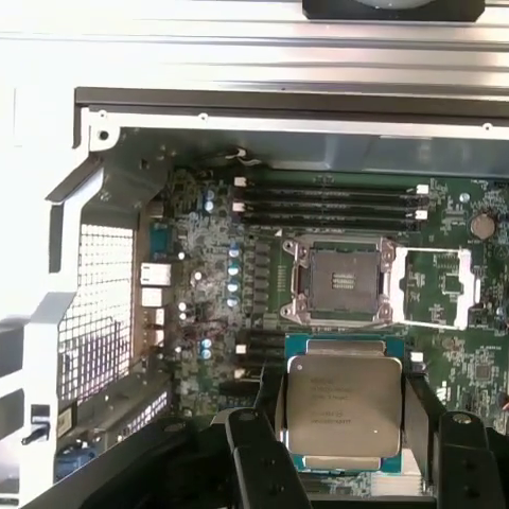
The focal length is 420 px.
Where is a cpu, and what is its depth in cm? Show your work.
Location: (343, 407)
Edge pixels: (340, 336), (340, 471)
Span in the image = 471 - 336 = 135 px
Actual span ~ 5.1 cm
Depth = focal length * actual span / span in the image = 420 * 5.1 / 135 = 15.9 cm
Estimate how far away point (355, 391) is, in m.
0.156
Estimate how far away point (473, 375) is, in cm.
35.5
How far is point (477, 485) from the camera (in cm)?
8.1
